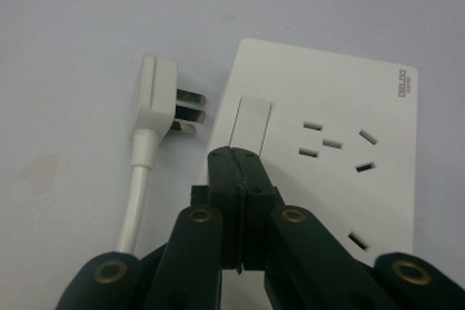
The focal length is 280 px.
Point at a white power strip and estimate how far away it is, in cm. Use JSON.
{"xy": [318, 110], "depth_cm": 12.5}
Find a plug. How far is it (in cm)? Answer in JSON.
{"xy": [159, 116], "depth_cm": 12.1}
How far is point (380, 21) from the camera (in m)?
0.168
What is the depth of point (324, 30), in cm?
16.9
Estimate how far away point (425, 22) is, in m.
0.165
